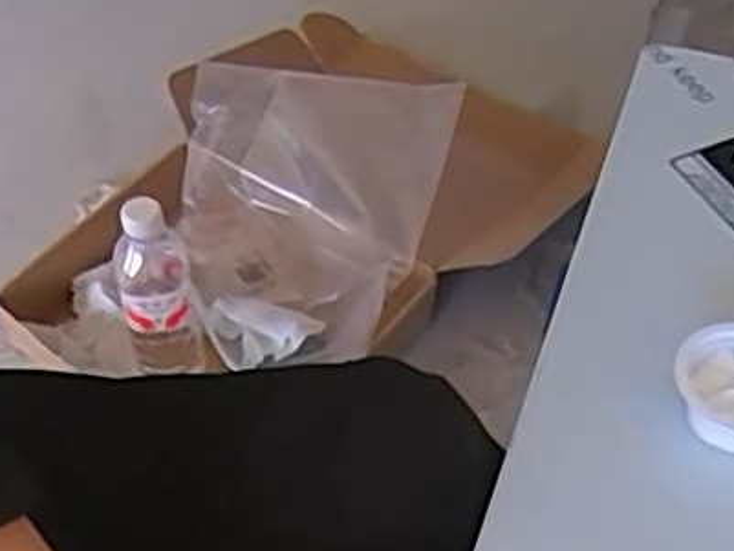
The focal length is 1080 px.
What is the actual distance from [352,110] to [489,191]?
0.661 ft

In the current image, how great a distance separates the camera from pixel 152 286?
0.901 meters

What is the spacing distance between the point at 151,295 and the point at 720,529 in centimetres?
57.9

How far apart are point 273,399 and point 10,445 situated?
0.104 meters

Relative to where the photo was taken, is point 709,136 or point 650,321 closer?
point 650,321

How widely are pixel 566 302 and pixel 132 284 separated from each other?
493 millimetres

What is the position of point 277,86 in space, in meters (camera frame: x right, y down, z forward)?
(-0.091, -0.190, 1.093)

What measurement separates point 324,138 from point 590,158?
310 millimetres

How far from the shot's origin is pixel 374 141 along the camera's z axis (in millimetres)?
1051

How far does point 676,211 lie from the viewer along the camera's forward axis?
1.745ft

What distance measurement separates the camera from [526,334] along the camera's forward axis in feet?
3.408

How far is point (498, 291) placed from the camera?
1.041 metres

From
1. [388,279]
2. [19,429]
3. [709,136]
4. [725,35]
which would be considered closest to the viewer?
[19,429]

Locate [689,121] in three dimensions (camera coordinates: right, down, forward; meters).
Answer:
(0.169, -0.081, 0.569)

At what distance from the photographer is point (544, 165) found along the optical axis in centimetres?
120.4

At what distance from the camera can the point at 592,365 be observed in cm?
47.2

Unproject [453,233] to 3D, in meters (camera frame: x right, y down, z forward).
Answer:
(0.089, -0.043, 1.116)

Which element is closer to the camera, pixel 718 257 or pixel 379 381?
pixel 379 381

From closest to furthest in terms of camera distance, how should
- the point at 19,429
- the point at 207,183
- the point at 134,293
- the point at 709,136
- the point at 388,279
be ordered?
1. the point at 19,429
2. the point at 709,136
3. the point at 134,293
4. the point at 388,279
5. the point at 207,183

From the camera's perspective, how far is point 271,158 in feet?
3.535

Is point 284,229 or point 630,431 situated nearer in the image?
point 630,431

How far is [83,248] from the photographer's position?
1.060m

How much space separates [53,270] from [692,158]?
702 millimetres
